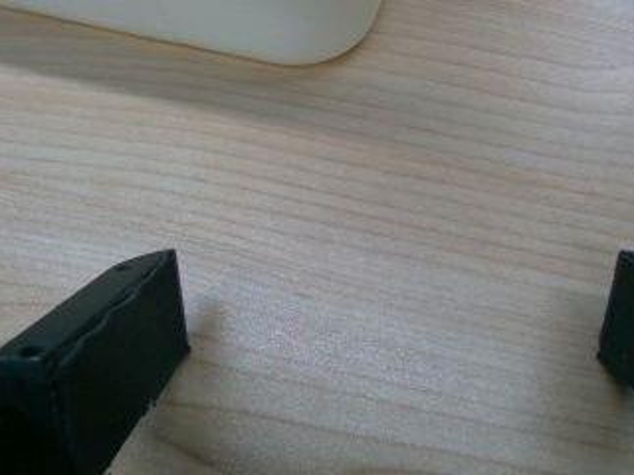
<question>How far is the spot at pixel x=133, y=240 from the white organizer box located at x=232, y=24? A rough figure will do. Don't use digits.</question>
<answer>Seven centimetres.</answer>
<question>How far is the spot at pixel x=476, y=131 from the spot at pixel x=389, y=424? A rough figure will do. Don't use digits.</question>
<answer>Eight centimetres.</answer>
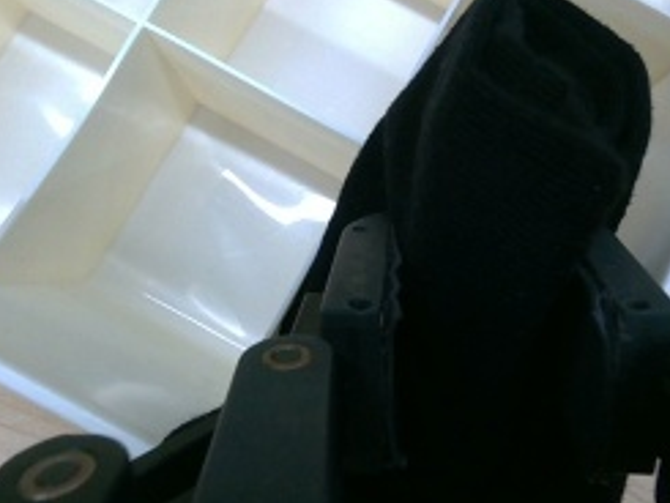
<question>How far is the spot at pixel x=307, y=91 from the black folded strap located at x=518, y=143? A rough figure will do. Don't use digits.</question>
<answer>Twelve centimetres.</answer>
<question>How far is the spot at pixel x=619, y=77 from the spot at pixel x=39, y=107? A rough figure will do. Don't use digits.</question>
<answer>Sixteen centimetres.</answer>
